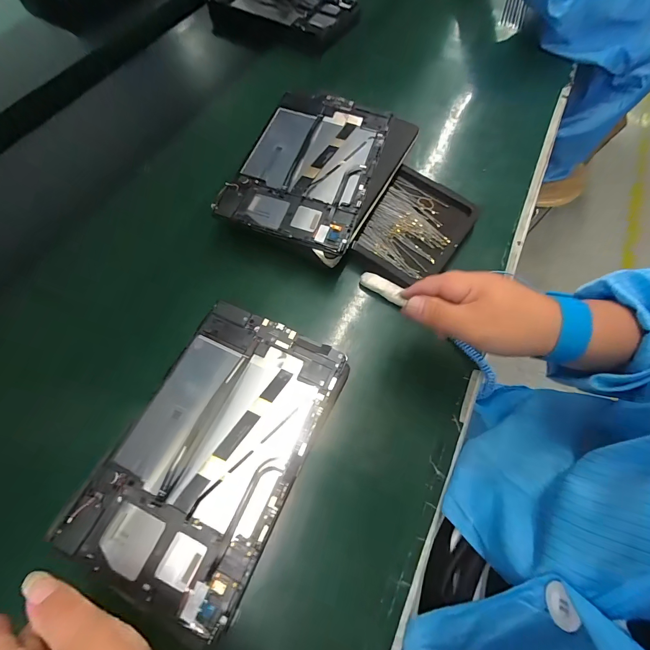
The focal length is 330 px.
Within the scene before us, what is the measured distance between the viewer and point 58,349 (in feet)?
1.22

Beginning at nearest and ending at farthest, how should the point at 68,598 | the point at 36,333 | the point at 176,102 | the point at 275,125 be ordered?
the point at 68,598 → the point at 36,333 → the point at 275,125 → the point at 176,102

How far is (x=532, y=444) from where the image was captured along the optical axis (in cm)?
29.2

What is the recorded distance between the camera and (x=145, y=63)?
1.832 feet

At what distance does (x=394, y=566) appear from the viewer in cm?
27.4

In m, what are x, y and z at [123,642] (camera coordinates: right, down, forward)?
(-0.118, 0.186, 0.193)

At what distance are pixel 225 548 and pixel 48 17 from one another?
934 mm

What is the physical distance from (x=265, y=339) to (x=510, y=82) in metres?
0.75

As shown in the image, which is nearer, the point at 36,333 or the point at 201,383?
the point at 201,383

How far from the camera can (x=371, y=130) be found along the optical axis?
422 millimetres

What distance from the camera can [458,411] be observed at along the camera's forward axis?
0.33m

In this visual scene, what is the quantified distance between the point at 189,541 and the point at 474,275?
306 mm

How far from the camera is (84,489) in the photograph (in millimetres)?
271

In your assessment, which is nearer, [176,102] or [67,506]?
[67,506]

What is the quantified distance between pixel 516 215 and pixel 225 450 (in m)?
0.45

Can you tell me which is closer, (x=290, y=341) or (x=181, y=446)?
(x=181, y=446)

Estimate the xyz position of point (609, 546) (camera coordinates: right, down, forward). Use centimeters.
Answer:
(14.7, 11.4, 17.0)

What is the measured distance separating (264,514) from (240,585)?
49mm

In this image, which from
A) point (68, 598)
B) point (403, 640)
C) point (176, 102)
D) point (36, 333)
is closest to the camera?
point (68, 598)

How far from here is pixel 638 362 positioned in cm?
22.5

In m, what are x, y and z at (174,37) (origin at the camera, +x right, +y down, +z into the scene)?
(-0.269, -0.513, 0.587)

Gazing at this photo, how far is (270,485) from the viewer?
0.914ft

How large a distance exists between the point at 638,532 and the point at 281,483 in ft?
0.75
